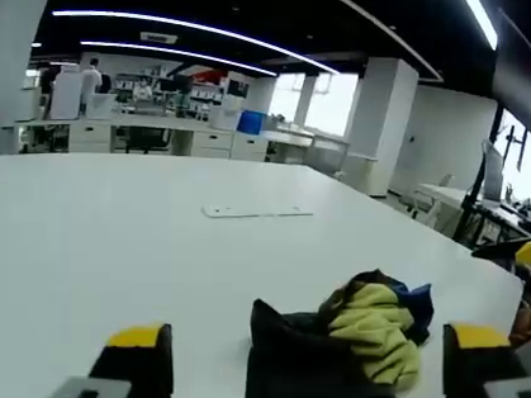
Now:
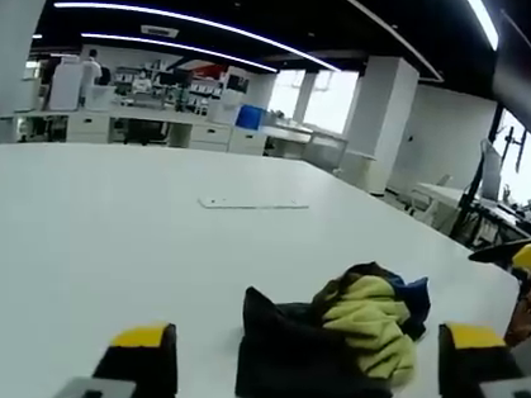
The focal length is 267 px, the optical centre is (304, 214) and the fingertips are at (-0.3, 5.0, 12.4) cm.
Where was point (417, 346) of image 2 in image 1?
[421, 351]
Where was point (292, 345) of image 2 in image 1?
[299, 354]
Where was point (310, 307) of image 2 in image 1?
[316, 317]
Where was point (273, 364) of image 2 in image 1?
[280, 373]
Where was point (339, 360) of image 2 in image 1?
[344, 368]
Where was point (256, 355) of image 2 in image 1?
[265, 365]
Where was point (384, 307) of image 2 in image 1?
[388, 314]
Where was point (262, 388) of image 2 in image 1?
[271, 396]
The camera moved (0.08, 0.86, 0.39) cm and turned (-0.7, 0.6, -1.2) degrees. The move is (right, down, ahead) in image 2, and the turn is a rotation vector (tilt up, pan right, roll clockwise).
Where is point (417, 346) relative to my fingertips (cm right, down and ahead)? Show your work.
Same point in image 1: (421, 351)
Lens distortion: too large to triangulate
Depth by eye ≈ 30.4 cm
Right of the camera ≈ 15.3 cm
Down from the camera ≈ 17.8 cm
From the fingertips = (right, down, depth) − fingertips = (15.3, 17.8, 30.4) − (-0.3, 5.0, 12.4) = (15.6, 12.8, 18.0) cm
Would the fingertips close on that exact spot? no
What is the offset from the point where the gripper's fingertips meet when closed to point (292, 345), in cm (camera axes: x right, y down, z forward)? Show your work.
Same point in image 1: (299, 354)
Lens distortion: too large to triangulate
Depth by eye ≈ 23.8 cm
Right of the camera ≈ -1.2 cm
Down from the camera ≈ 12.8 cm
From the fingertips = (right, down, depth) − fingertips = (-1.2, 12.8, 23.8) − (-0.3, 5.0, 12.4) = (-0.9, 7.8, 11.4) cm
Would the fingertips close on that exact spot? no
